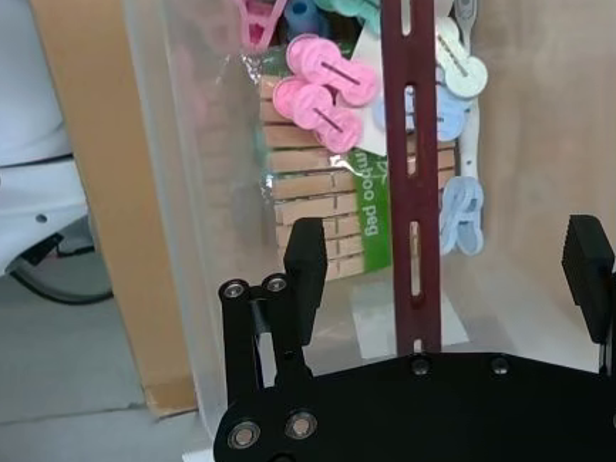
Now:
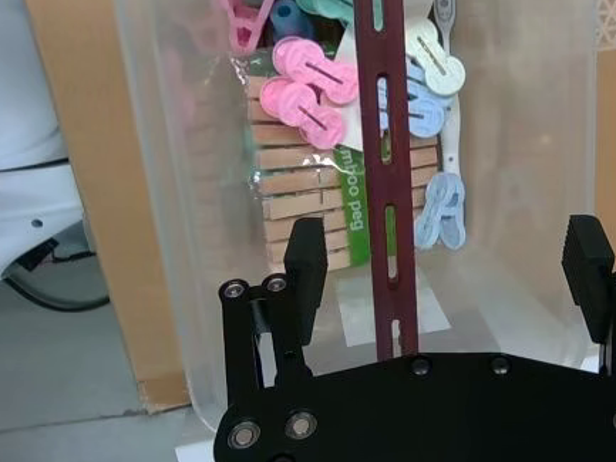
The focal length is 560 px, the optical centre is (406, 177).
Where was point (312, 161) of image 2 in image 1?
[326, 164]
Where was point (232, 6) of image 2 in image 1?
[245, 2]
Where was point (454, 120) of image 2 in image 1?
[473, 122]
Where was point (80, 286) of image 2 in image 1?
[86, 279]
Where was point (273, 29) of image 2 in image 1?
[287, 26]
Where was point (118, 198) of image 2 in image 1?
[125, 199]
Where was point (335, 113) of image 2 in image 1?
[350, 114]
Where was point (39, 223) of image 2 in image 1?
[43, 219]
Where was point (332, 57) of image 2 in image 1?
[348, 56]
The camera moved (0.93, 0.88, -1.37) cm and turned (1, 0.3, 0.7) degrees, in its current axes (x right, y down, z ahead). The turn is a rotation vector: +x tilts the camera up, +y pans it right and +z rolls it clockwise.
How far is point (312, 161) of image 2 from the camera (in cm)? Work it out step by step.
Match in image 1: (326, 164)
Lens distortion: small
Corrected for the turn = (326, 164) rotated by (-1, -0.3, -0.7) degrees = (323, 175)
Shift in y = 175 - 161 = 14 px
Pixels from centre = 175 - 177 = -2 px
Depth = (focal length * move down - pixels from centre * move ahead) / shift = (560 * 0.88 - (-2) * (-1.37)) / 14 = (492.8 - 2.74) / 14 = 490.06 / 14 = 35.0 cm
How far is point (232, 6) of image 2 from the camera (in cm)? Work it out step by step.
Match in image 1: (245, 2)
Lens distortion: small
Corrected for the turn = (245, 2) rotated by (-1, -0.3, -0.7) degrees = (241, 14)
Shift in x = 241 - 232 = 9 px, too small to triangulate
Depth: about 33.7 cm
